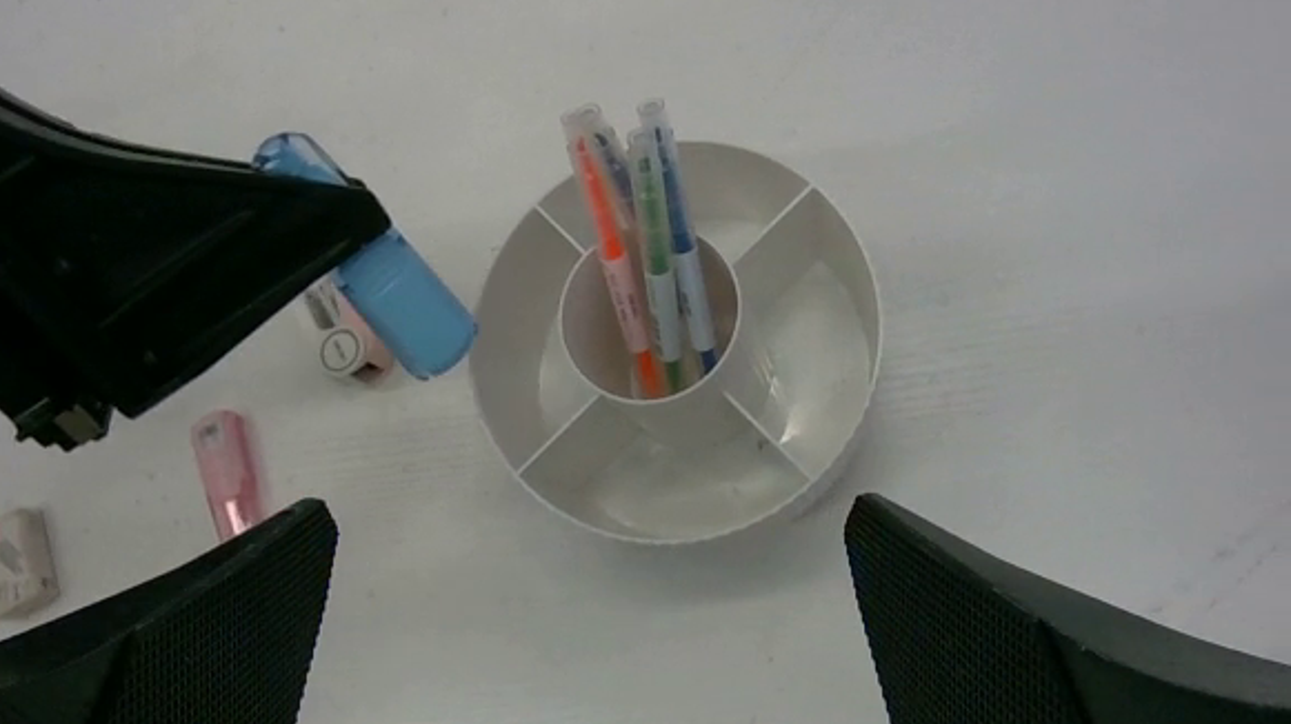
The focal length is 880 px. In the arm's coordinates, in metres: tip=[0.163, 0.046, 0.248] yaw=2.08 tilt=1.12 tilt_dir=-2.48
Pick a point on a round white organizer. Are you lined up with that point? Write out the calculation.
Round white organizer: pixel (805, 363)
Going straight down, the gripper lands at: (765, 558)
Gap right in the image ≈ 0.022 m
Gap up in the image ≈ 0.077 m
Image right, in the arm's axes = (cos(yaw), sin(yaw)) = (cos(2.08), sin(2.08)) = (-0.487, 0.873)
Image up, in the arm's axes = (-sin(yaw), cos(yaw)) = (-0.873, -0.487)
Move = gap right × image right + gap up × image up = 0.022 × (-0.487, 0.873) + 0.077 × (-0.873, -0.487) = (-0.078, -0.018) m
New position = tip + move = (0.163, 0.046) + (-0.078, -0.018) = (0.085, 0.028) m
Distance to move = √((-0.078)² + (-0.018)²) = 0.080 m
Lined up (within 0.02 m)? 0.080 ≥ 0.02, so no
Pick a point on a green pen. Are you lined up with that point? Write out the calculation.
Green pen: pixel (647, 178)
Going straight down, the gripper lands at: (765, 558)
Gap right in the image ≈ -0.012 m
Gap up in the image ≈ 0.105 m
Image right, in the arm's axes = (cos(yaw), sin(yaw)) = (cos(2.08), sin(2.08)) = (-0.487, 0.873)
Image up, in the arm's axes = (-sin(yaw), cos(yaw)) = (-0.873, -0.487)
Move = gap right × image right + gap up × image up = -0.012 × (-0.487, 0.873) + 0.105 × (-0.873, -0.487) = (-0.086, -0.062) m
New position = tip + move = (0.163, 0.046) + (-0.086, -0.062) = (0.077, -0.016) m
Distance to move = √((-0.086)² + (-0.062)²) = 0.106 m
Lined up (within 0.02 m)? 0.106 ≥ 0.02, so no
